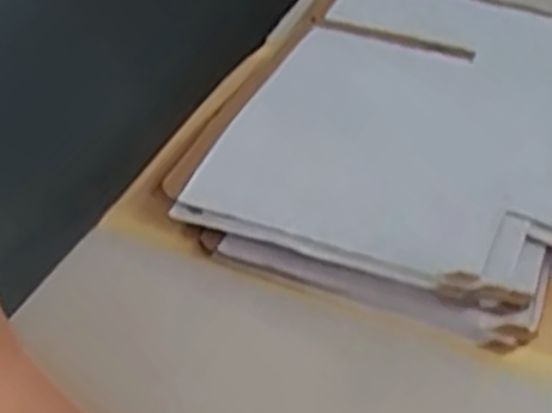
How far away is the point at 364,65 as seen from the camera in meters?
0.48

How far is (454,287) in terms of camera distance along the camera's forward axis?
35.8 cm

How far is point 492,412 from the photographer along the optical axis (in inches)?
13.63

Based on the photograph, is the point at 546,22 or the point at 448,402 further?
the point at 546,22

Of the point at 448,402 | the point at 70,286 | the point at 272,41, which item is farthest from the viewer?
the point at 272,41

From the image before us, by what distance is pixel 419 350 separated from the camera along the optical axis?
363mm

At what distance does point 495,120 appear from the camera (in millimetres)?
447

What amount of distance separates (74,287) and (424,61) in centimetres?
21.4

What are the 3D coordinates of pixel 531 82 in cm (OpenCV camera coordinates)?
(13.4, -6.5, 46.5)

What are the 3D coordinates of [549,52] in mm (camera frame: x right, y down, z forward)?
(151, -85, 487)

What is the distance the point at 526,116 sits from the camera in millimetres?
444

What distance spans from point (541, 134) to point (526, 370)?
12.9 cm

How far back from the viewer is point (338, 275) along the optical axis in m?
0.37

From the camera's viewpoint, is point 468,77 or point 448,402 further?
point 468,77

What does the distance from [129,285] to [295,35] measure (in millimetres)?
181

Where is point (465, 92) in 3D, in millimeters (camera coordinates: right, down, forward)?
(99, -59, 463)

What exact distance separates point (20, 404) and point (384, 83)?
29.5cm

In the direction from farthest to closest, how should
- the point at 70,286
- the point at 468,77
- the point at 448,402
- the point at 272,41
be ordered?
the point at 272,41 → the point at 468,77 → the point at 70,286 → the point at 448,402

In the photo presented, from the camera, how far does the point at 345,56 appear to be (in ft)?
1.60

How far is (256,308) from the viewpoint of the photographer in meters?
0.38

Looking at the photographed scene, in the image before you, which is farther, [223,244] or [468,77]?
[468,77]

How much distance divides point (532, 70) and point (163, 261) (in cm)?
22.4

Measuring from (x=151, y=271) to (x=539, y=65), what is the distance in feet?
0.77
